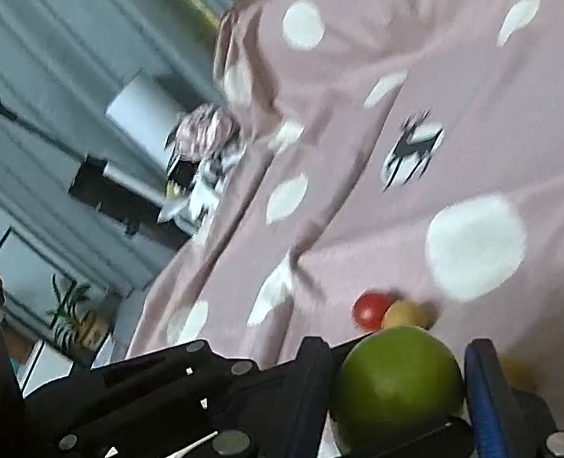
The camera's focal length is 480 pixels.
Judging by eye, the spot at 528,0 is 0.427 m from the camera.
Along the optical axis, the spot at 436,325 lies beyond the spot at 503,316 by 0.038 m.
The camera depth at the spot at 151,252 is 2.079 m.
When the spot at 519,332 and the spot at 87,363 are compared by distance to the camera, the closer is the spot at 519,332.
